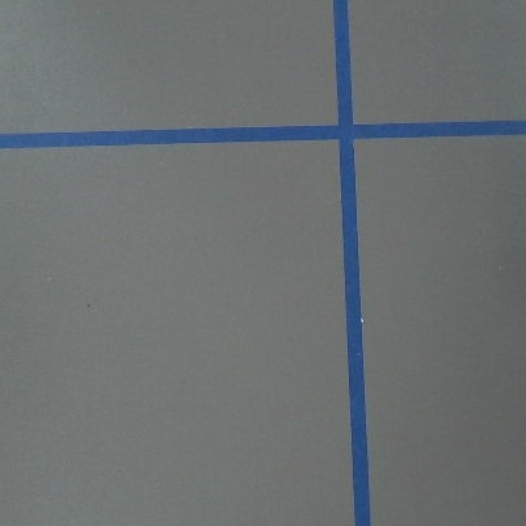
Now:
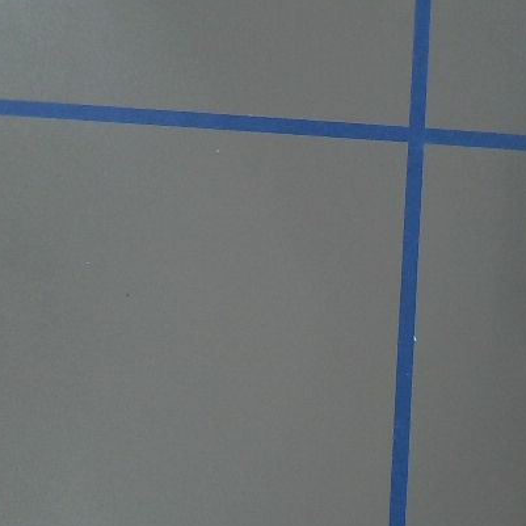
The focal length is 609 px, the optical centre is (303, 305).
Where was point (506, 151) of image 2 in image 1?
[431, 139]
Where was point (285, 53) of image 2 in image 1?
[216, 68]
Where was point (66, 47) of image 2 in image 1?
[13, 82]
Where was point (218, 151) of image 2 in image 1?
[162, 164]
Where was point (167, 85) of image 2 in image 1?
[109, 108]
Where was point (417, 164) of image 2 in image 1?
[349, 159]
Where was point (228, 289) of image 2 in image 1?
[183, 291]
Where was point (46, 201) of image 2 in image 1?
[6, 225]
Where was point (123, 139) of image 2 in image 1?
[73, 161]
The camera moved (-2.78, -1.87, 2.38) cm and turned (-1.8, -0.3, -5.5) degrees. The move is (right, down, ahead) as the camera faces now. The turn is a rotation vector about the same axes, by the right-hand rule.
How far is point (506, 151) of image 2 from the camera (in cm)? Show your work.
In image 1: (431, 139)
Lens distortion: small
With the camera's turn undone = (431, 139) rotated by (1.8, 0.3, 5.5) degrees = (452, 131)
Disparity in x = 452 - 506 = -54 px
Pixels from centre = 452 - 303 = 149 px
Depth = (focal length * move right - pixels from centre * move ahead) / disparity = (609 * (-2.78) - 149 * 2.38) / (-54) = (-1693.02 - 354.62) / (-54) = -2047.64 / (-54) = 37.9 cm
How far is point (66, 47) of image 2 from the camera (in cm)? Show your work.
In image 1: (13, 82)
Lens distortion: small
With the camera's turn undone = (13, 82) rotated by (1.8, 0.3, 5.5) degrees = (37, 34)
Disparity in x = 37 - 66 = -29 px
Pixels from centre = 37 - 303 = -266 px
Depth = (focal length * move right - pixels from centre * move ahead) / disparity = (609 * (-2.78) - (-266) * 2.38) / (-29) = (-1693.02 - (-633.08)) / (-29) = -1059.94 / (-29) = 36.5 cm
